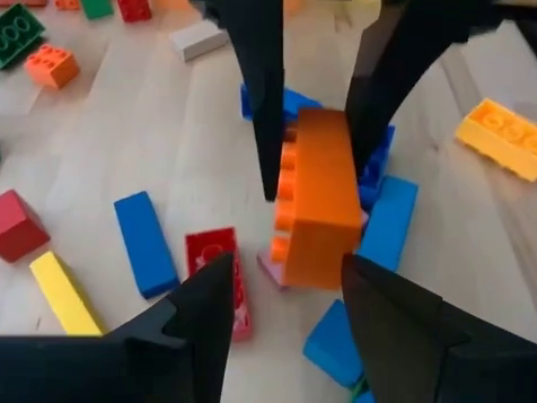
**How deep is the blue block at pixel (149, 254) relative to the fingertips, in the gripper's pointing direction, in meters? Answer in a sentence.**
Looking down the gripper's axis, the fingertips are behind the blue block at pixel (149, 254) by 0.109 m.

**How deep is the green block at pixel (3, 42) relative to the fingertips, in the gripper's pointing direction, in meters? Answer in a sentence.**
Looking down the gripper's axis, the fingertips are behind the green block at pixel (3, 42) by 0.283 m.

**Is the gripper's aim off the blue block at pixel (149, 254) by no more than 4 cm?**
No

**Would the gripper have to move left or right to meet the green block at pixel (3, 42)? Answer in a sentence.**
Compared with the jaws, the green block at pixel (3, 42) is off to the left.

